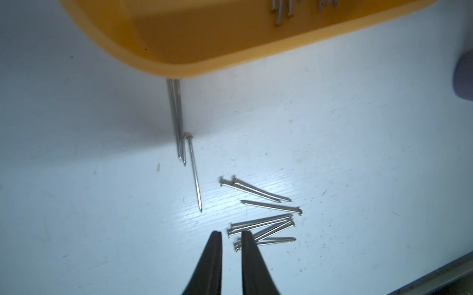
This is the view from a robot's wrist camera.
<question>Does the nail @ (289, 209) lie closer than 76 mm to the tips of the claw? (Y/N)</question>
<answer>N</answer>
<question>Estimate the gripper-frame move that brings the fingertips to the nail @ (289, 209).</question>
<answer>64 mm right; 60 mm down; 76 mm forward</answer>
